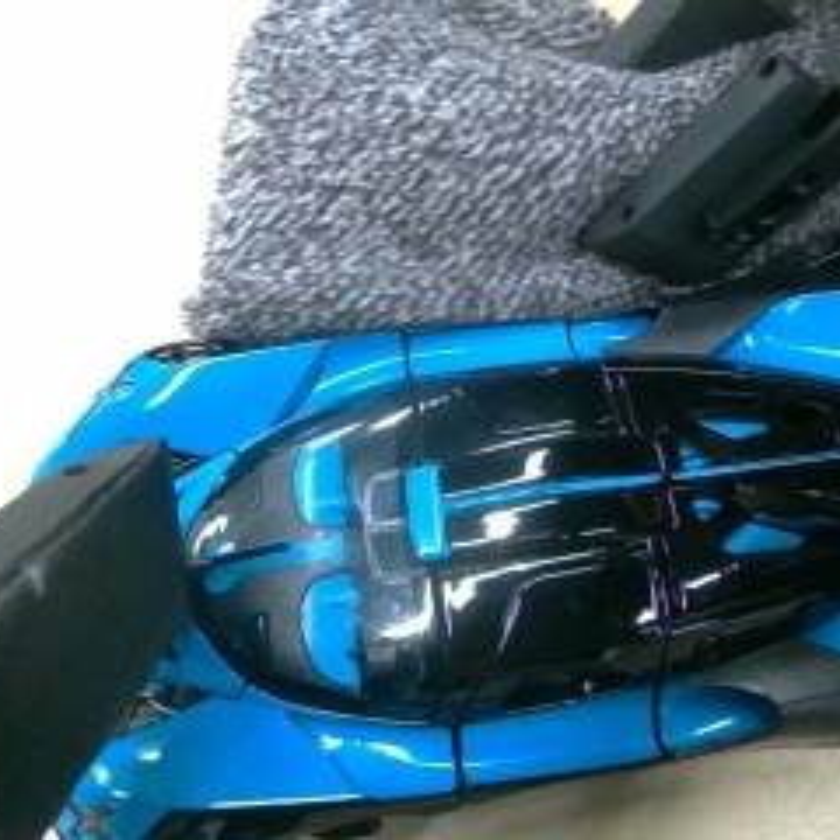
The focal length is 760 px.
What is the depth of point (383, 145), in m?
0.110
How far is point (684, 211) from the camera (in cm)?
11.2
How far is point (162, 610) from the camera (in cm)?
8.3
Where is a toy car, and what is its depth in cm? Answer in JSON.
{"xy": [544, 526], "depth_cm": 8.9}
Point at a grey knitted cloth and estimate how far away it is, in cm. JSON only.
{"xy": [435, 141], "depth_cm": 11.0}
